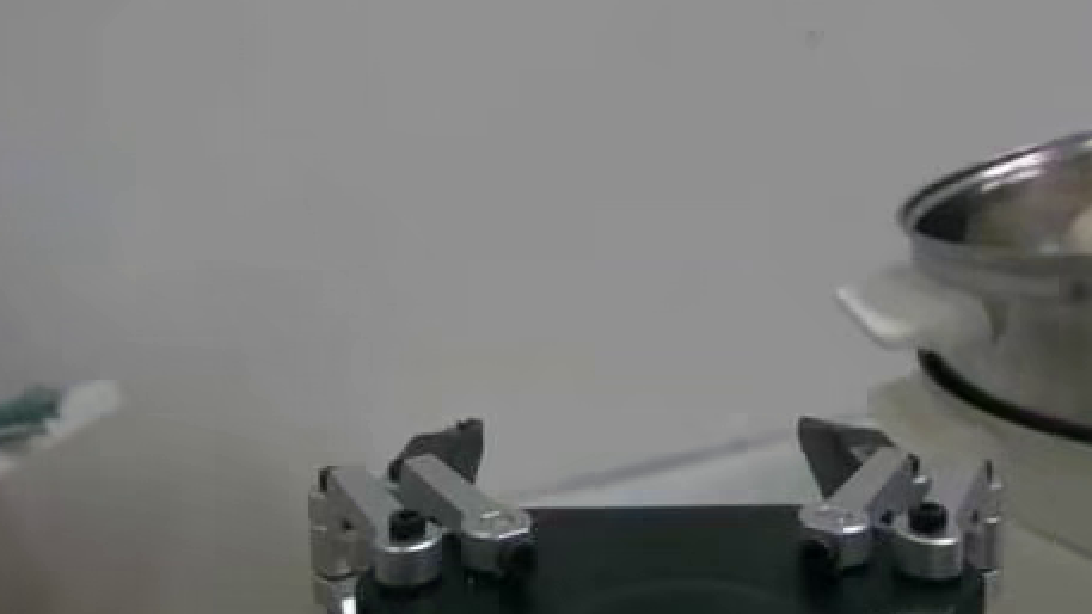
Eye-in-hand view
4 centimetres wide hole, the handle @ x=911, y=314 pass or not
no
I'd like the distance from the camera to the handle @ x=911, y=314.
Roughly 12.9 inches from the viewpoint.
